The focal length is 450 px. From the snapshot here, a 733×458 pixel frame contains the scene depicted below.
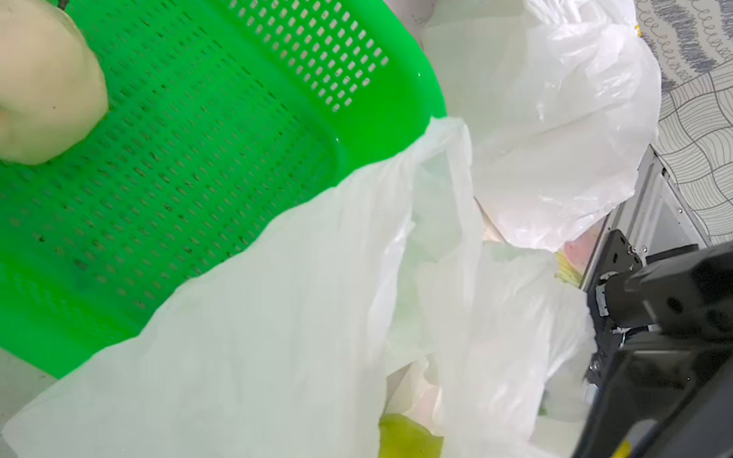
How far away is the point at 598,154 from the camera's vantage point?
36.6cm

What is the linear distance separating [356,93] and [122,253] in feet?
0.60

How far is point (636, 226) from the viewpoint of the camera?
593 millimetres

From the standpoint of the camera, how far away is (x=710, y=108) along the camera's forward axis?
0.59 meters

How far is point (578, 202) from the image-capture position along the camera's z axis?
39.2 centimetres

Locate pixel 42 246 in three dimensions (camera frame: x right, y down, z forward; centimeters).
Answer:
(-17.0, 1.1, 28.2)

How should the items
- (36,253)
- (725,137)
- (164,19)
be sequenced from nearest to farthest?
(36,253) → (164,19) → (725,137)

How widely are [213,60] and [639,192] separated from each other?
1.906ft

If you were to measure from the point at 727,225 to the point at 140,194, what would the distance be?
829mm

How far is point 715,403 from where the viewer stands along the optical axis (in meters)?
0.11

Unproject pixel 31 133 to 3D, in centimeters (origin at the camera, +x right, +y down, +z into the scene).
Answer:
(-15.2, -4.1, 24.8)

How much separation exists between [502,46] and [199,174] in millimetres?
251

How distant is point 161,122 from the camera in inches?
12.97

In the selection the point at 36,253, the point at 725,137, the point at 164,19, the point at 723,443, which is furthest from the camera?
the point at 725,137

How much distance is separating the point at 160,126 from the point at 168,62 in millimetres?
45

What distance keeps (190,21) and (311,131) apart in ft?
0.34

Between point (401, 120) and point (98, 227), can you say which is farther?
point (401, 120)

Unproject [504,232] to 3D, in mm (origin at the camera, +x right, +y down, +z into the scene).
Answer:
(141, 4, 443)

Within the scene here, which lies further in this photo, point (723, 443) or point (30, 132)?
point (30, 132)

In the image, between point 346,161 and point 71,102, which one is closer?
point 71,102

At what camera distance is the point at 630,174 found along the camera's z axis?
0.37 meters

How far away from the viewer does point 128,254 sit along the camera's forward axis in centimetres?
29.9

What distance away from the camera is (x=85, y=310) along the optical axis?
0.28 m
